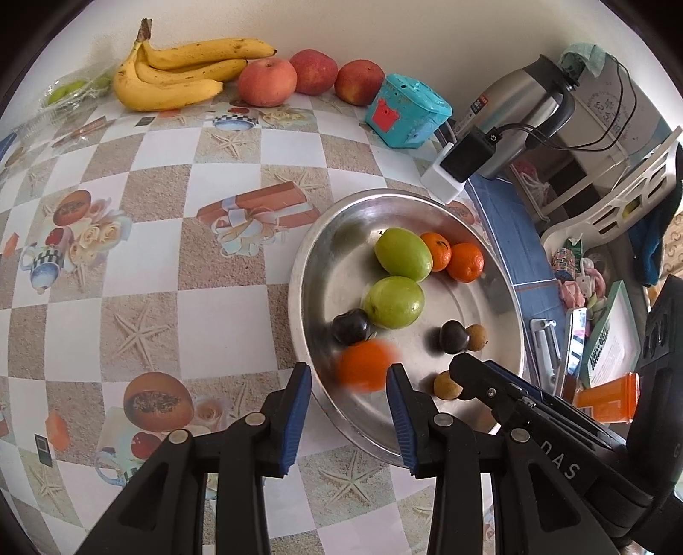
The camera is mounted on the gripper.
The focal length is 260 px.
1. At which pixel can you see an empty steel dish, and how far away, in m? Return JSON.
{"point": null, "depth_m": null}
2. Is a blurred round orange mandarin in the frame? Return JSON.
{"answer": true}
3. What is the distance between the camera and the surface at 404,245? Answer in m. Return JSON.
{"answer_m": 0.199}
